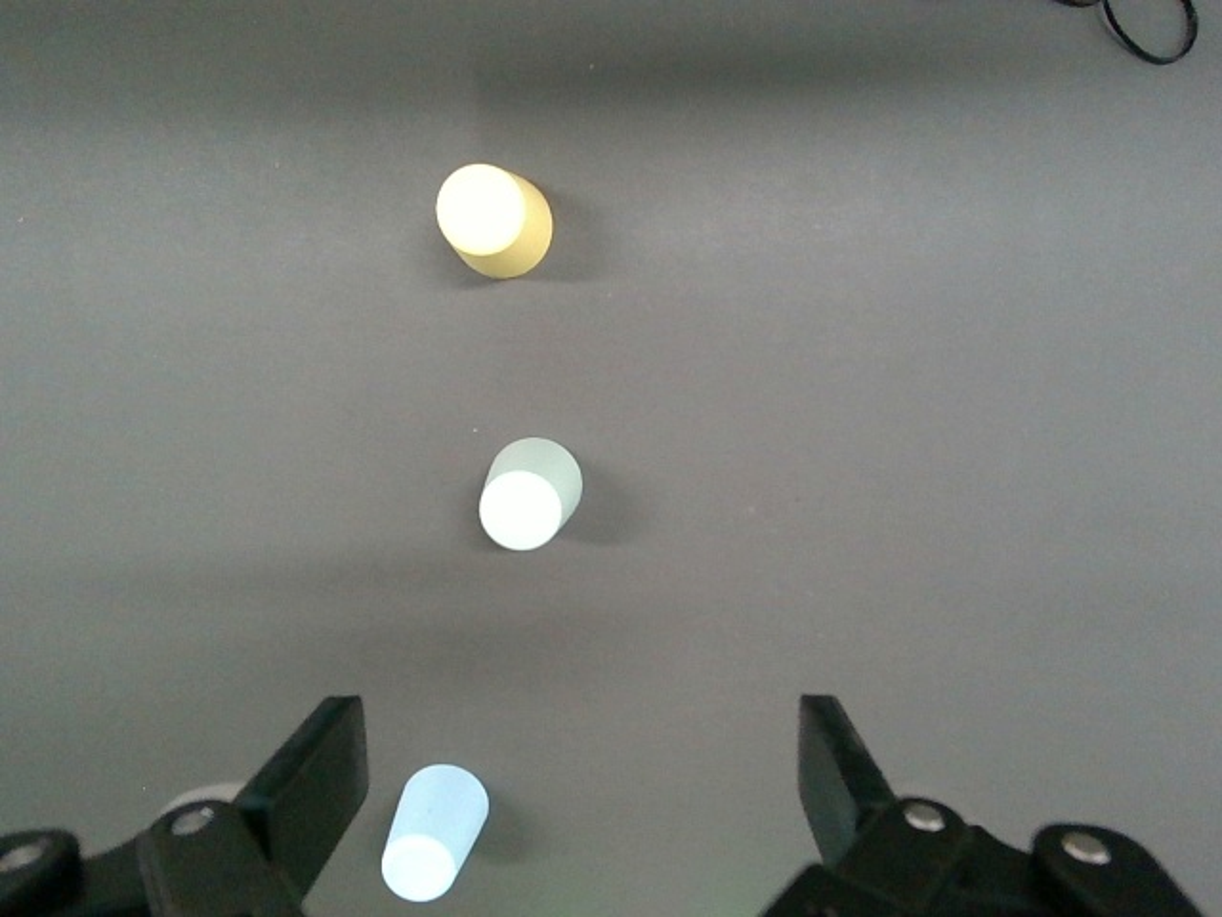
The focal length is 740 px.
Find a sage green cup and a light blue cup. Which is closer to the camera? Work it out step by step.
Sage green cup: at (529, 493), depth ≈ 50.3 cm
Light blue cup: at (436, 833), depth ≈ 56.5 cm
Comparison: 50.3 < 56.5
Closer to the camera: sage green cup
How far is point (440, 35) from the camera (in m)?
0.534
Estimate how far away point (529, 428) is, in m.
0.585
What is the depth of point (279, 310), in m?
0.571
